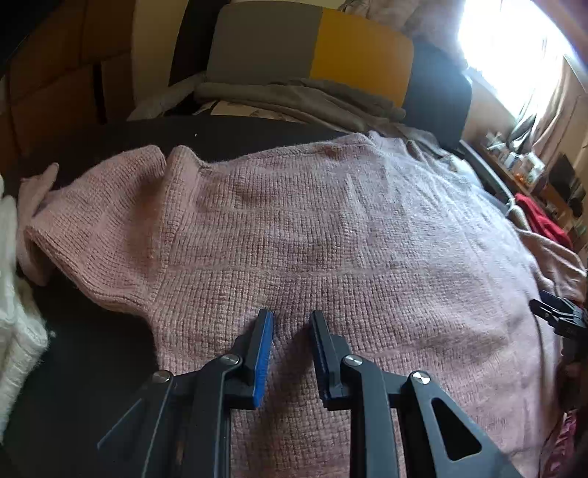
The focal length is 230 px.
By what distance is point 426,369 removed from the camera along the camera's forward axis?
0.112 meters

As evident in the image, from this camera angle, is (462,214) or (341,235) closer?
(341,235)

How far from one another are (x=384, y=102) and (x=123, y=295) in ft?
2.919

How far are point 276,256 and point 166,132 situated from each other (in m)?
0.274

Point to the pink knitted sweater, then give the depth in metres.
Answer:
(331,239), 0.163 metres

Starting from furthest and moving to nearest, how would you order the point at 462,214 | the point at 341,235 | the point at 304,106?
the point at 304,106 > the point at 462,214 > the point at 341,235

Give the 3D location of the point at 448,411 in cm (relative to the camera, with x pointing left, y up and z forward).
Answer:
(-5.3, -5.3, 4.8)

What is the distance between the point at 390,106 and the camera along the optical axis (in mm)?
638

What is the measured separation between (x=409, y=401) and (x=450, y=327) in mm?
97

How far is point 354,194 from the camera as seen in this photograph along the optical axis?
0.197m

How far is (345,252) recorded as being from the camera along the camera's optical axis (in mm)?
158

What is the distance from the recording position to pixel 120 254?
136 millimetres

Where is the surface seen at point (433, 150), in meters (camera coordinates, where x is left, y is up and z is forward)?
(-0.491, 0.357, 0.599)

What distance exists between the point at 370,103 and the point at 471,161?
22.24 inches

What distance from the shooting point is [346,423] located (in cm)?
9.3

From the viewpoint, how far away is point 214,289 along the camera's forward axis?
131mm

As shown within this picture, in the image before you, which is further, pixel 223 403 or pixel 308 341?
pixel 308 341

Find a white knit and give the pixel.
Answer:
(15,324)

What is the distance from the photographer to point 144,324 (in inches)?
4.81
